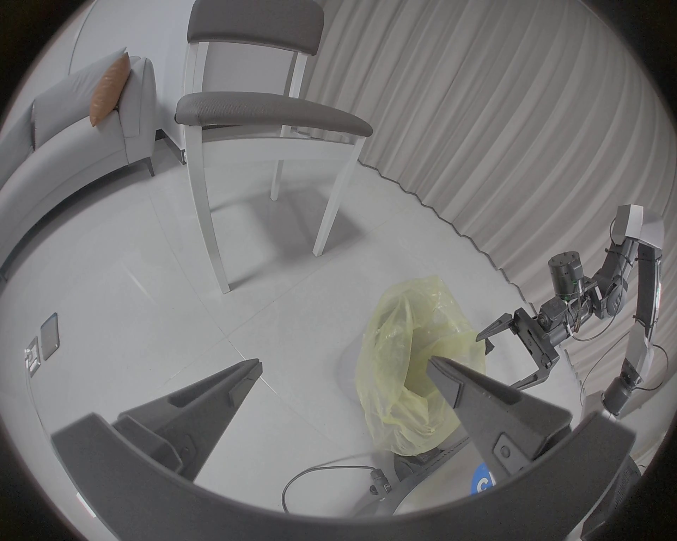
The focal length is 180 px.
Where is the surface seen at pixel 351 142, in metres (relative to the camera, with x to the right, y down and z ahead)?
(0.030, -0.299, 0.367)

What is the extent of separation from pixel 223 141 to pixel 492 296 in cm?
136.7

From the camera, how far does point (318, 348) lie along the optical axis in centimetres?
46.5

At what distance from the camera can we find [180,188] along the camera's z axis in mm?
642

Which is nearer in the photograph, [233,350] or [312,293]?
[233,350]

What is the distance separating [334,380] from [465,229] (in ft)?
4.490

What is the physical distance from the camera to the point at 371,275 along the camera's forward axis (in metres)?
0.688

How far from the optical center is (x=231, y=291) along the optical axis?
1.562 ft

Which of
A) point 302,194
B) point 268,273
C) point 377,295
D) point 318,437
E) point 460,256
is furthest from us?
point 460,256

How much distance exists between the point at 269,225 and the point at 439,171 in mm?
1236

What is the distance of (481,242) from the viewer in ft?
3.799

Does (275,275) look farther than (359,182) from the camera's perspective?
No

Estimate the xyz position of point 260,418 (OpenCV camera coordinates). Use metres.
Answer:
(-0.175, 0.330, 0.317)

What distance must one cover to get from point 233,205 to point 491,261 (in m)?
1.783

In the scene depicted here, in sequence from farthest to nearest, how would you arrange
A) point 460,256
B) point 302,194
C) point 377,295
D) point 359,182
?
1. point 359,182
2. point 460,256
3. point 302,194
4. point 377,295

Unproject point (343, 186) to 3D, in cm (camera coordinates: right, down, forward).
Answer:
(1.3, -22.7, 46.0)

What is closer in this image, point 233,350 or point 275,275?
point 233,350

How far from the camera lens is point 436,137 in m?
0.998

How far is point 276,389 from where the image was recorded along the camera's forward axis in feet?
1.216

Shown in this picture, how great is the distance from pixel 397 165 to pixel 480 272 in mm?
1022

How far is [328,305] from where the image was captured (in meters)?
0.554

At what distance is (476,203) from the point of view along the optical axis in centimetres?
106.3

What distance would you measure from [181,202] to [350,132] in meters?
0.758
